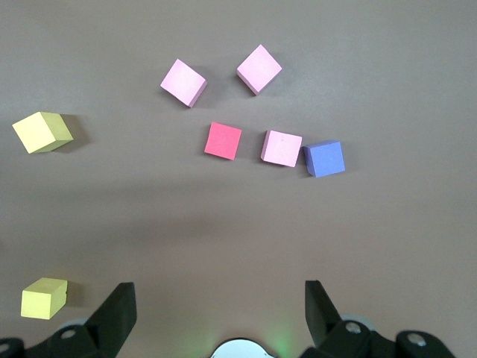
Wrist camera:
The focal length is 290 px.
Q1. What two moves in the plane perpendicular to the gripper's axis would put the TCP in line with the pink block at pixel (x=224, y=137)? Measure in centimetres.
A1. left: 1.5 cm and up: 9.5 cm

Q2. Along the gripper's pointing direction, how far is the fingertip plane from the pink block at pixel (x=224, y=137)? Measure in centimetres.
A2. 40.6 cm

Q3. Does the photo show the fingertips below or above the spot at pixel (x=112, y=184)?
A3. below

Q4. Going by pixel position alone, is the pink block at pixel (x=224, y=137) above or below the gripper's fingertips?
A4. above

